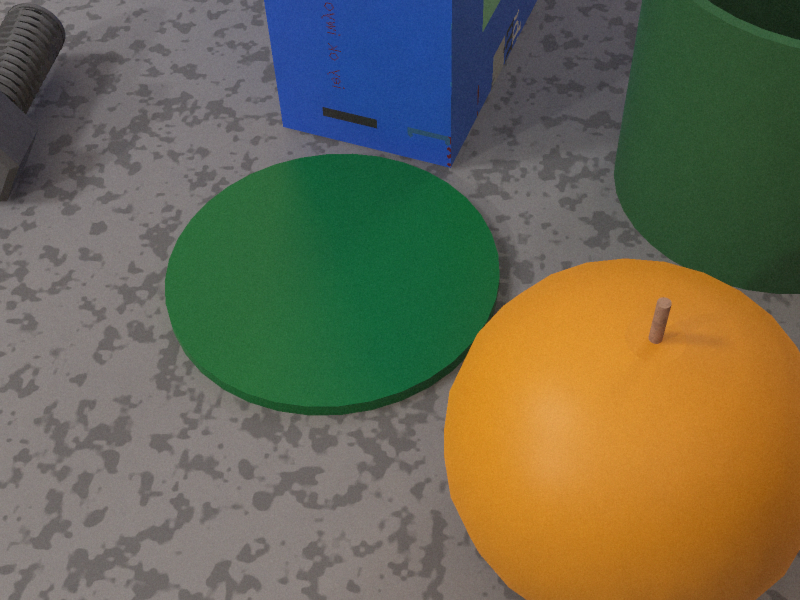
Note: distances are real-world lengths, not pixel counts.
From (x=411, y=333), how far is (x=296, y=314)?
3.2 centimetres

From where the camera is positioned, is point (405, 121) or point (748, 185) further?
point (405, 121)

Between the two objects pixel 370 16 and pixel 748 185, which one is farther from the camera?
pixel 370 16

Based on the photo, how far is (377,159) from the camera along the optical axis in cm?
32.3

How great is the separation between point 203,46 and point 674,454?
246 mm

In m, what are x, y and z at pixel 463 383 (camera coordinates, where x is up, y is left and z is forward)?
(-0.017, -0.013, 0.212)

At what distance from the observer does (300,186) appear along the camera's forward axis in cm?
31.7

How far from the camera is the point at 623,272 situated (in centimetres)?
20.9

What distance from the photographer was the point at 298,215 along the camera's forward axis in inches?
12.17

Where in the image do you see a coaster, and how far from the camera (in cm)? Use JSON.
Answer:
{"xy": [332, 284], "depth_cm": 29.2}

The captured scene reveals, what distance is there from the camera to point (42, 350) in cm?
28.6

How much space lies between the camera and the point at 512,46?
1.181 feet

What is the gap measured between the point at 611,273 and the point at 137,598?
5.02 inches

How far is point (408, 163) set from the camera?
1.074ft

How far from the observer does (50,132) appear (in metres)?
0.342

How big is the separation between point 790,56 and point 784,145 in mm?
25

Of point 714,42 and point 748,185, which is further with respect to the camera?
point 748,185

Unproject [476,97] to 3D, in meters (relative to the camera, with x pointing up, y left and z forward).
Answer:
(0.063, -0.024, 0.332)
